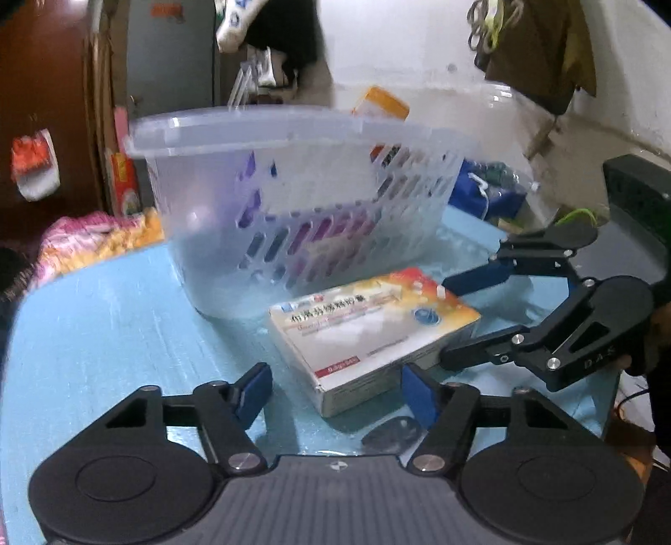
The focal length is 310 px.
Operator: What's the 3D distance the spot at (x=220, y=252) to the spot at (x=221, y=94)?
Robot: The distance is about 275.6 cm.
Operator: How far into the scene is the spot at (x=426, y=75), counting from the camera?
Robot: 80.2 cm.
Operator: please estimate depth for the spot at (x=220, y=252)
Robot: I'd say 17.1 cm.
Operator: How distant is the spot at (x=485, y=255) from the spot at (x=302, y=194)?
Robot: Roughly 24.0 cm.
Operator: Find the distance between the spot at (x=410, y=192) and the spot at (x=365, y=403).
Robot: My estimate is 16.3 cm.
